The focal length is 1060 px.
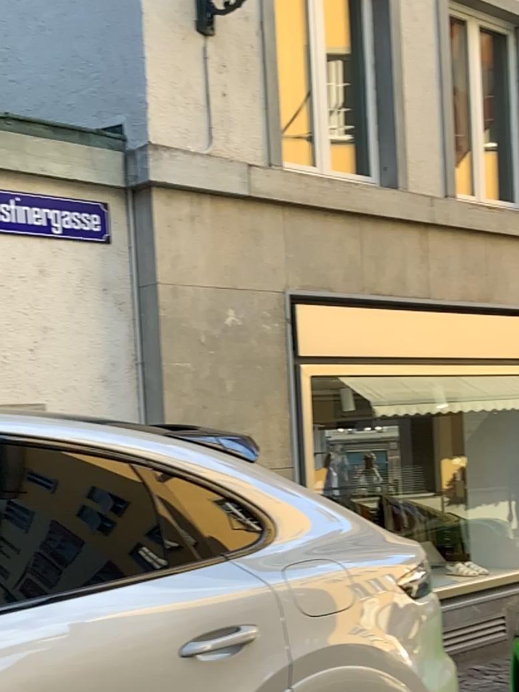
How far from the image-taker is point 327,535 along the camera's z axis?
117 inches

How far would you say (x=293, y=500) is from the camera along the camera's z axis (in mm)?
3012

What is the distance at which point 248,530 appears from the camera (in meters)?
2.83

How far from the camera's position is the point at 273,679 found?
2.54 metres

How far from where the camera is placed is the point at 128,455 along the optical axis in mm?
2714

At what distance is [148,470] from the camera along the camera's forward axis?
2.75 metres

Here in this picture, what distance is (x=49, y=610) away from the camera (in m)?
2.23
